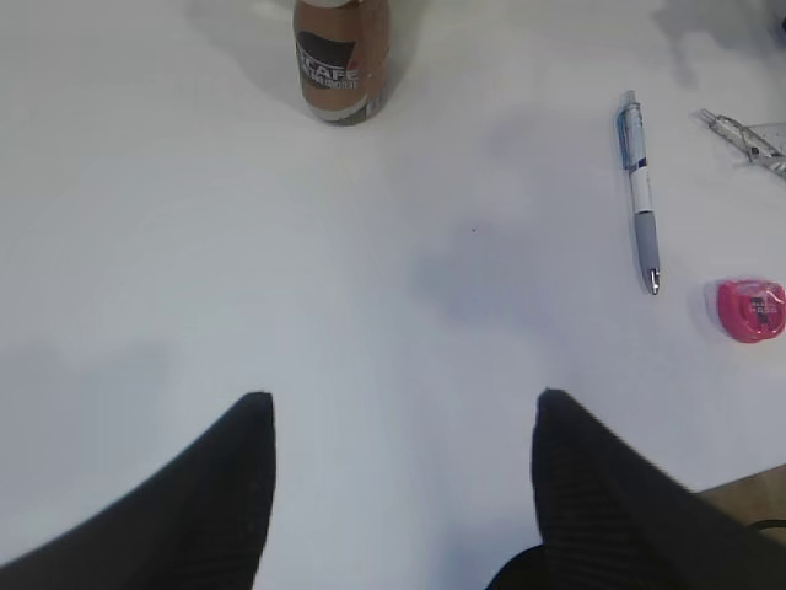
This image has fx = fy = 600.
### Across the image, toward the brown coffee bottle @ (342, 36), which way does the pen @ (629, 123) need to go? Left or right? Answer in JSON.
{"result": "left"}

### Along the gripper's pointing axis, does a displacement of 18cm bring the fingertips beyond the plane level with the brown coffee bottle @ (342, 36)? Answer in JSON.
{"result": false}

